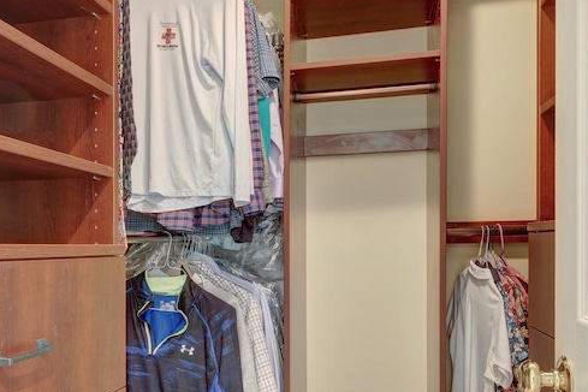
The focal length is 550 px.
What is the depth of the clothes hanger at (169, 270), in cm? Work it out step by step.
Endpoints: (185, 240), (152, 293)
True size ≈ 23.0 cm
Size in pixels = √((185 - 152)² + (293 - 240)²) = 62 px
Depth = focal length · true size / size in pixels = 550 · 23.0 / 62 = 204.0 cm
